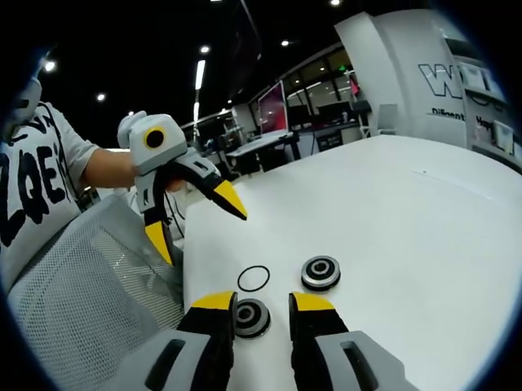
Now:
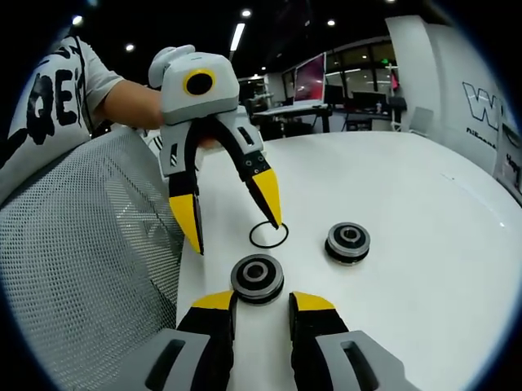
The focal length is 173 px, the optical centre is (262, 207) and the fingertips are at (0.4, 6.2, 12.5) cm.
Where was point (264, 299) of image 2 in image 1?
[254, 334]
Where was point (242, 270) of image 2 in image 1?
[234, 313]
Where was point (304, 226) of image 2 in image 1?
[282, 265]
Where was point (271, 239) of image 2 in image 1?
[255, 282]
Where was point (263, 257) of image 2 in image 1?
[249, 300]
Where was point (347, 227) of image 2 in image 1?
[317, 261]
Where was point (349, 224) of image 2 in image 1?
[319, 257]
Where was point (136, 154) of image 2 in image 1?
[124, 218]
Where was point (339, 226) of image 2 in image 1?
[310, 261]
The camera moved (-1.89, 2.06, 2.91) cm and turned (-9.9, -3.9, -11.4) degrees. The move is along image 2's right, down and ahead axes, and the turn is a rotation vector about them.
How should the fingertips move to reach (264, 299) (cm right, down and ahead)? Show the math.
In image 1: (254, 334)
Lens distortion: too large to triangulate
Depth ≈ 11.4 cm
Right of the camera ≈ 0.2 cm
Down from the camera ≈ 6.8 cm
Offset = (right, down, depth) - fingertips = (0.2, 6.8, 11.4) - (0.4, 6.2, 12.5) = (-0.2, 0.6, -1.1) cm
Is that point where the fingertips would close? yes
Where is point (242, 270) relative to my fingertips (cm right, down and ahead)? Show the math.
In image 1: (234, 313)
Lens distortion: too large to triangulate
Depth ≈ 13.1 cm
Right of the camera ≈ -1.6 cm
Down from the camera ≈ 5.1 cm
Offset = (right, down, depth) - fingertips = (-1.6, 5.1, 13.1) - (0.4, 6.2, 12.5) = (-2.0, -1.1, 0.6) cm
Is that point where the fingertips would close? maybe
